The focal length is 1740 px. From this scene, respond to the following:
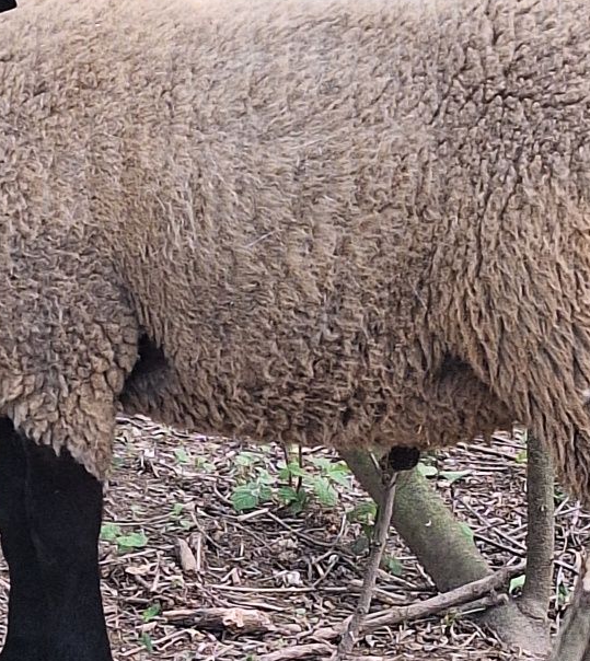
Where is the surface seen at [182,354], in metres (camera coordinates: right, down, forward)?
(-0.30, 0.06, 4.67)

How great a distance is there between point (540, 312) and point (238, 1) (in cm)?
128

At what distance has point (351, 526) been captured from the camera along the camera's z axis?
613 cm

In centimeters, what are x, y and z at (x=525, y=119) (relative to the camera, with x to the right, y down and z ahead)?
(58, -53, 439)

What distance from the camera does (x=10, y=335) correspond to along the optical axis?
15.2ft

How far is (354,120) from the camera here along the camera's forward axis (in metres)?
4.54

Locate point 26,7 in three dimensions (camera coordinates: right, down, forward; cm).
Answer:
(-78, -94, 499)

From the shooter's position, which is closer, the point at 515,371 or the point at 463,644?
the point at 515,371

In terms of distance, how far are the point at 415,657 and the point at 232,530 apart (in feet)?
3.02

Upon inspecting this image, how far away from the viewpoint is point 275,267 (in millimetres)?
4555

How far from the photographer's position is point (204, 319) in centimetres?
461

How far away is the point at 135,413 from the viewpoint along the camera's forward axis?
4.87 meters

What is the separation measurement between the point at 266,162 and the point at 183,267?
1.16 ft

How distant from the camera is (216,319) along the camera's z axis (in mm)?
4609

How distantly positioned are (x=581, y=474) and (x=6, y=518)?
159 centimetres

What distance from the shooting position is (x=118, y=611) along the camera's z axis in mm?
5486

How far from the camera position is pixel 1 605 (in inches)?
216

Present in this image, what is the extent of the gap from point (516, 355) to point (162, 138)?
43.2 inches

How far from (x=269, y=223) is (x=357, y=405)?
0.54m

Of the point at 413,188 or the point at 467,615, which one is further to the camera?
the point at 467,615
